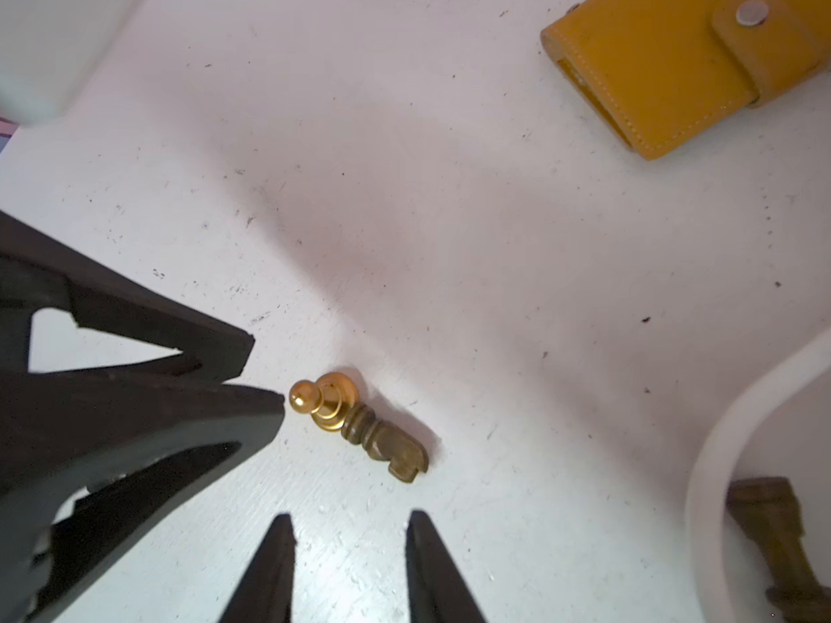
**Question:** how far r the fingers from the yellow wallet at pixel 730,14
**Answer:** About 8.8 in.

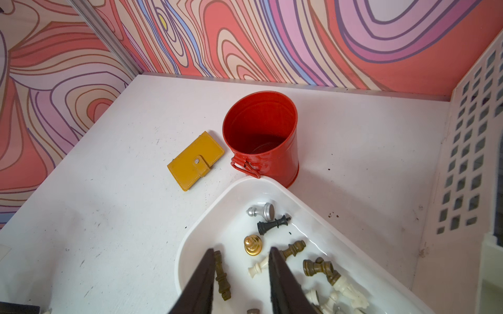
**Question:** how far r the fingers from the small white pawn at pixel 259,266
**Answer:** About 6.6 in.

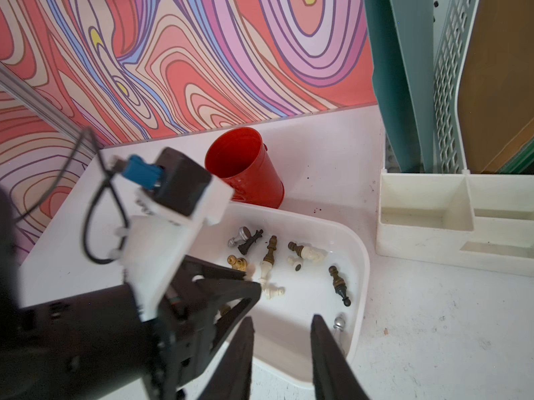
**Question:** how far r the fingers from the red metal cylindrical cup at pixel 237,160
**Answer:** About 13.2 in.

